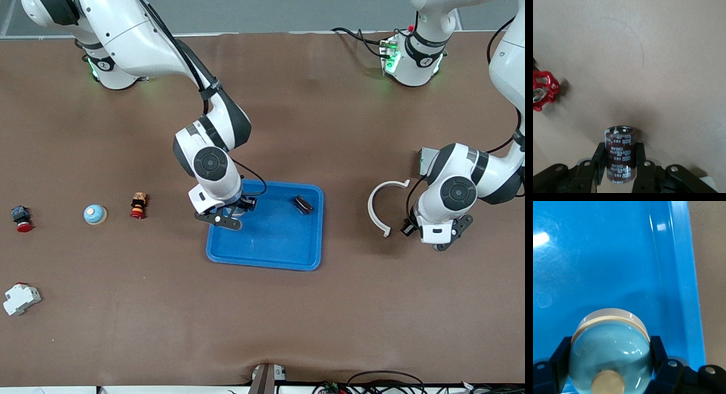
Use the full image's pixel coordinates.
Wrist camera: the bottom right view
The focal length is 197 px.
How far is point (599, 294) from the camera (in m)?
0.188
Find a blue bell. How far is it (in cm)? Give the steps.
Location: (610, 352)
Opposite edges: (570, 351), (651, 351)
Size in the image = 651 - 570 = 81 px
True size: about 5.3 cm
Depth = focal length * true size / size in the image = 197 * 5.3 / 81 = 12.9 cm
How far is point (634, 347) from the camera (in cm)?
12.5
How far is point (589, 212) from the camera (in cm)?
17.3
